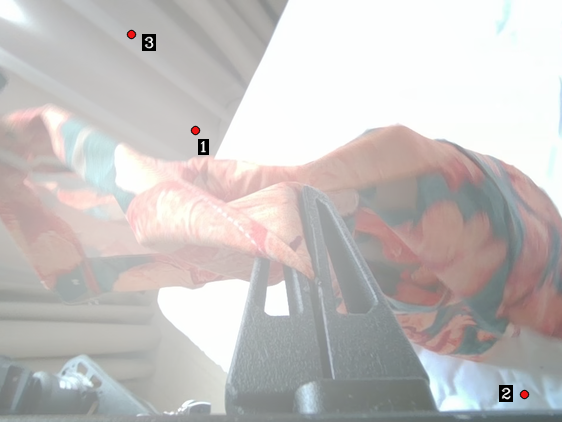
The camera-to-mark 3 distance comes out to 160.9 centimetres.
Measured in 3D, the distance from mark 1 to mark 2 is 176.5 centimetres.
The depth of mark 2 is 57.0 centimetres.
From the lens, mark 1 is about 196.8 centimetres away.
